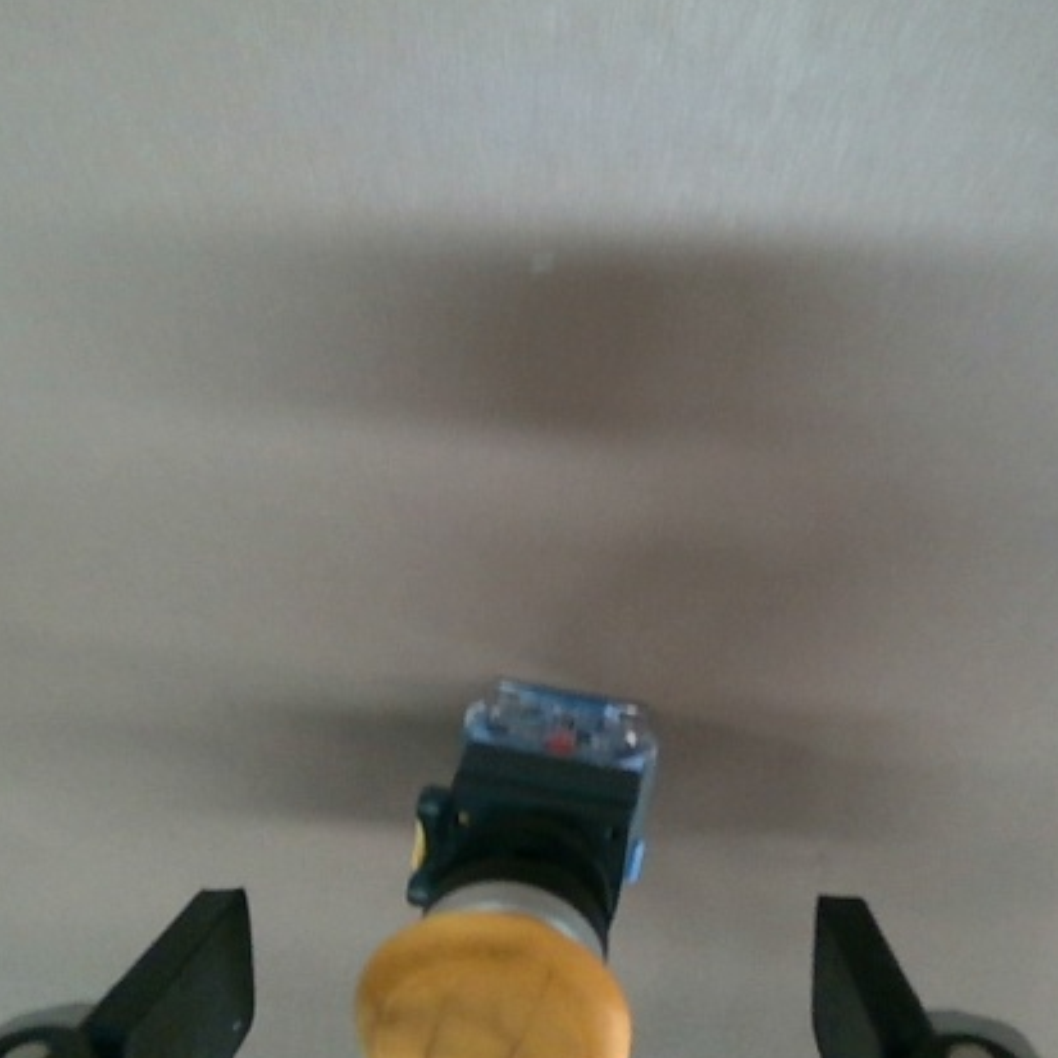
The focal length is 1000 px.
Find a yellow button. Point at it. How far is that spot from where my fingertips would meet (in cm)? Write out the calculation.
Where the fingertips would meet: pixel (543, 926), depth ≈ 16.4 cm
Yellow button: pixel (490, 1020), depth ≈ 13.2 cm
Ahead = object depth - fingertip depth = 13.2 - 16.4 = -3.2 cm
Right of the fingertips ≈ -0.5 cm
Down from the fingertips ≈ 0.1 cm
Straight-line distance = sqrt(ahead^2 + right^2 + down^2) = sqrt((-3.2)^2 + (-0.5)^2 + 0.1^2) = 3.2 cm
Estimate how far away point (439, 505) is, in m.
0.193
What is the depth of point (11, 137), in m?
0.176
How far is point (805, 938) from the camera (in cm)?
22.0
